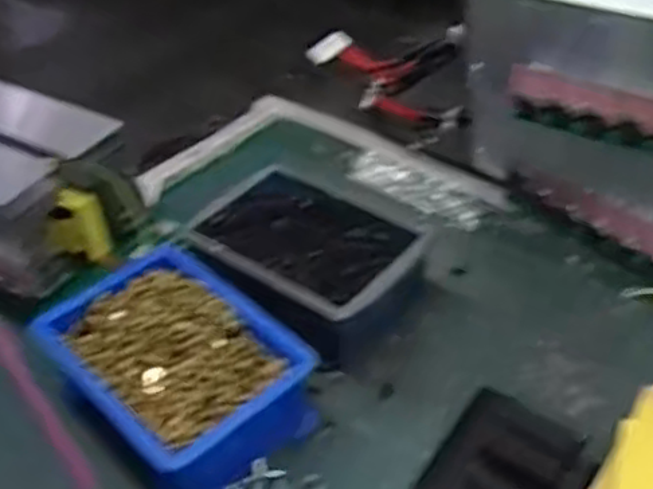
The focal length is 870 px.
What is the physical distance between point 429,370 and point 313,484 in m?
0.10

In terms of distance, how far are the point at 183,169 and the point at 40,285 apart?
0.15 m

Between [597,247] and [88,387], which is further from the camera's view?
[597,247]

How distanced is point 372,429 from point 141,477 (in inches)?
5.00

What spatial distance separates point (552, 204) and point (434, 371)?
167 mm

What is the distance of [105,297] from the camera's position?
52.9 cm

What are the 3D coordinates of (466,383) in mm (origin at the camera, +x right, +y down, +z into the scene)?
(83, 81, 511)

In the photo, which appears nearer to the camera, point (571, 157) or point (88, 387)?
point (88, 387)

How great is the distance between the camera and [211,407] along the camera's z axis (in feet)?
1.55

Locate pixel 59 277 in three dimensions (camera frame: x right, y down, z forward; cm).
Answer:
(-17.9, 2.1, 60.5)

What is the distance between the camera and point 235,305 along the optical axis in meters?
0.51

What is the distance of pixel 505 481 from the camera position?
17.44 inches

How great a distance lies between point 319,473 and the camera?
0.47 m

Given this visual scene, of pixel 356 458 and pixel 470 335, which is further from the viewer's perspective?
pixel 470 335

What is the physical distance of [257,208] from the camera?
0.58 meters

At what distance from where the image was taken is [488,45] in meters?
0.55

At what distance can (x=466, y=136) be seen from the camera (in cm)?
65.9

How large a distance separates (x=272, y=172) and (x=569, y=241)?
213 millimetres

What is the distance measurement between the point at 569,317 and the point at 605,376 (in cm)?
5.0

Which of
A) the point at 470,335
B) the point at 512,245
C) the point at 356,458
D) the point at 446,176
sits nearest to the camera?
the point at 356,458

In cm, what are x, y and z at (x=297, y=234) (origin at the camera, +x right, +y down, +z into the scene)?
(-1.8, -0.7, 56.4)

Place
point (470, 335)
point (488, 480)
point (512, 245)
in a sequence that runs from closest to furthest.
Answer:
point (488, 480), point (470, 335), point (512, 245)

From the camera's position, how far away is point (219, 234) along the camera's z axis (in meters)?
0.57
